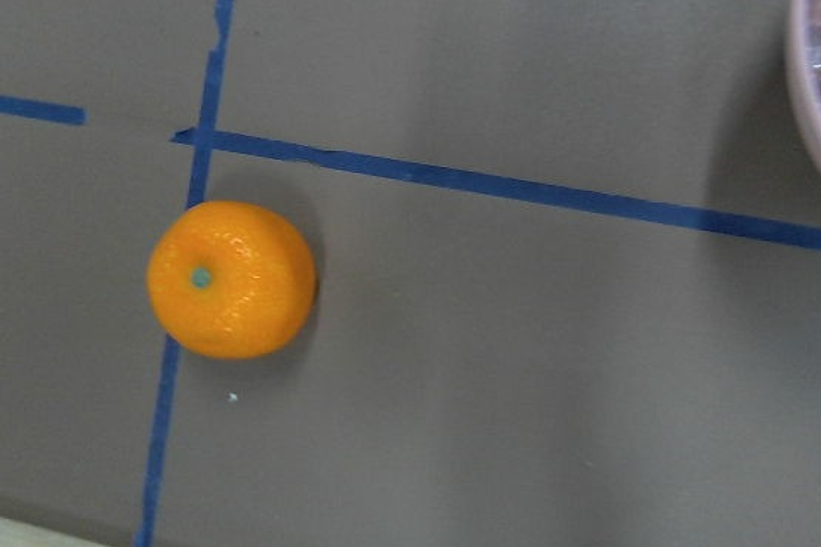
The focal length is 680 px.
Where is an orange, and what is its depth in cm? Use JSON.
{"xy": [231, 269], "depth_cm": 30.3}
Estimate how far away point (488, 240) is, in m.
0.337
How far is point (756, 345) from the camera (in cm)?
31.7
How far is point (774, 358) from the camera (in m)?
0.316
